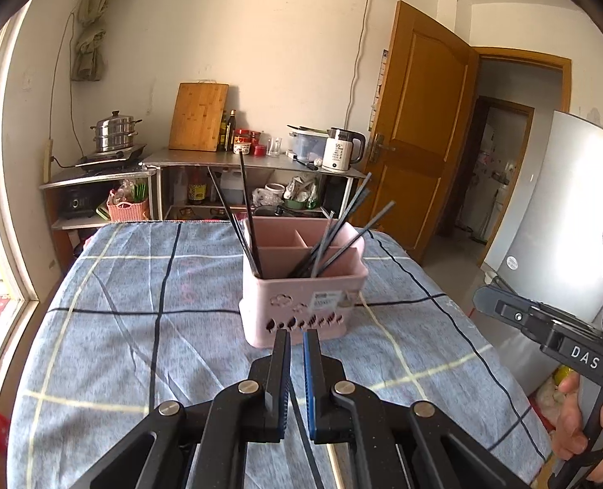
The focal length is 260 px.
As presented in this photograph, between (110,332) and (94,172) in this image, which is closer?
(110,332)

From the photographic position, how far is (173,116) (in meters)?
1.275

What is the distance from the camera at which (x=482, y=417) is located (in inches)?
9.03

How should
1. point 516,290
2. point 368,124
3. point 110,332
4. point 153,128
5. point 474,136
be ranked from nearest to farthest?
point 110,332 < point 516,290 < point 153,128 < point 368,124 < point 474,136

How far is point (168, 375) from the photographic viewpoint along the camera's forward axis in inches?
9.38

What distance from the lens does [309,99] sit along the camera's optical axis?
149.5cm

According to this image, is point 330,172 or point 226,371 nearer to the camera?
point 226,371

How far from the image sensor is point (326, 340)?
340mm

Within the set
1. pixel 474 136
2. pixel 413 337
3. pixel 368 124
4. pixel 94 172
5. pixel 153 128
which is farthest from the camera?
pixel 474 136

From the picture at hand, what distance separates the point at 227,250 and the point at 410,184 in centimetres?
147.4

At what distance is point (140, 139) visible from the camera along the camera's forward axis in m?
1.296

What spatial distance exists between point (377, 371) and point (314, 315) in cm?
11.6

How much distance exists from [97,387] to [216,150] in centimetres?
145.1

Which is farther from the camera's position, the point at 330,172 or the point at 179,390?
the point at 330,172

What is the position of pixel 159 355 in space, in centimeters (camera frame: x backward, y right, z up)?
(-25.9, -17.5, -13.2)

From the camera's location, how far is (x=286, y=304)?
0.954 ft

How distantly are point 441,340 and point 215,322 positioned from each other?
0.359 metres

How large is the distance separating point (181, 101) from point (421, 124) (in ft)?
4.821

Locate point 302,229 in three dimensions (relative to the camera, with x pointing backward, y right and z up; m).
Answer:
(-0.353, 0.002, 0.021)

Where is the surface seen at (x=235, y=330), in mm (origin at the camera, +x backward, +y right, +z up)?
(-326, -89, -115)

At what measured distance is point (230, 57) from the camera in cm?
122.5

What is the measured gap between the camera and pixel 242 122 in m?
1.463

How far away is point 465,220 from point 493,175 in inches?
34.33
